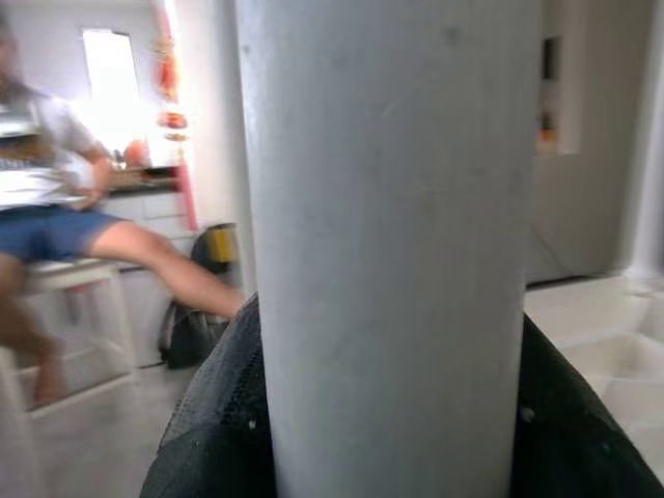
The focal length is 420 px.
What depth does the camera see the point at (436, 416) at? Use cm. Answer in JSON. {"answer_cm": 5.4}
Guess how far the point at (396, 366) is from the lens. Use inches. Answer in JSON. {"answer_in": 2.1}
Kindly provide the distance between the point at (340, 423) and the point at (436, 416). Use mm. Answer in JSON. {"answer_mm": 12}
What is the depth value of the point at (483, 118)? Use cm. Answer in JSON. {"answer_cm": 5.3}
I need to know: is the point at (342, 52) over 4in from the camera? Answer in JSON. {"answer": false}
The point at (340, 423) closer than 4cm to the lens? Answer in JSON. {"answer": false}
